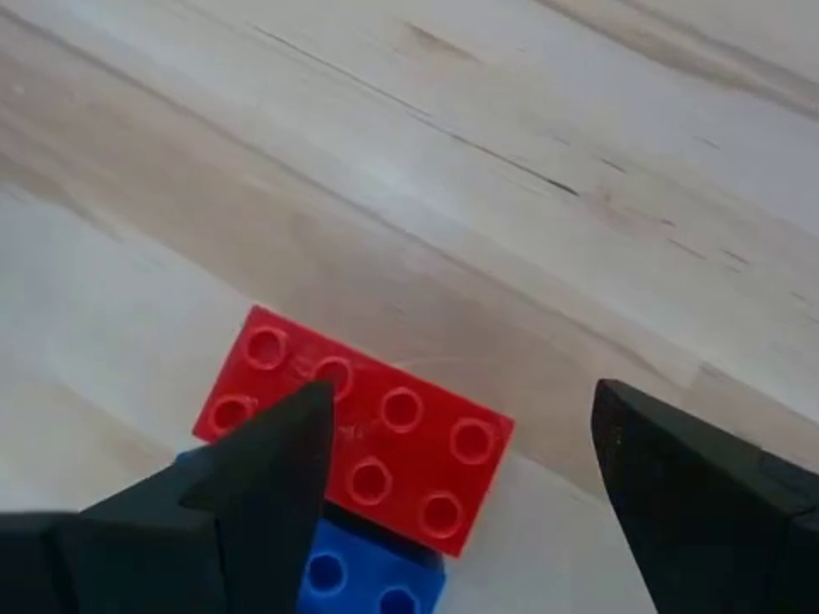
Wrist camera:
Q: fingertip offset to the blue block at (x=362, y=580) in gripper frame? Left by 21 millimetres, down by 35 millimetres, back by 10 millimetres
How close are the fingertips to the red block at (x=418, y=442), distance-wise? Roughly 14 millimetres
